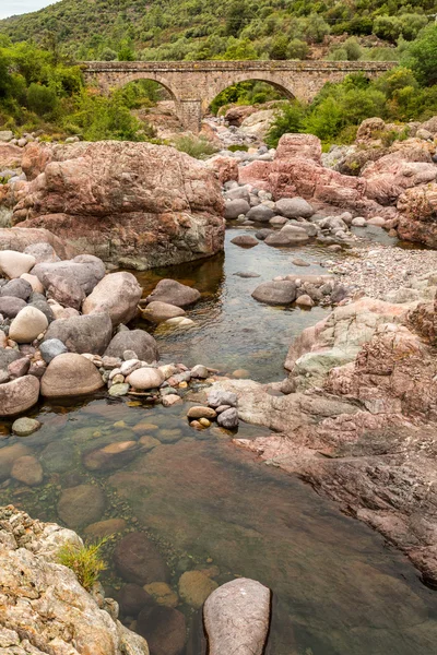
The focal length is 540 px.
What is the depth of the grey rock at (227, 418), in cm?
743.8
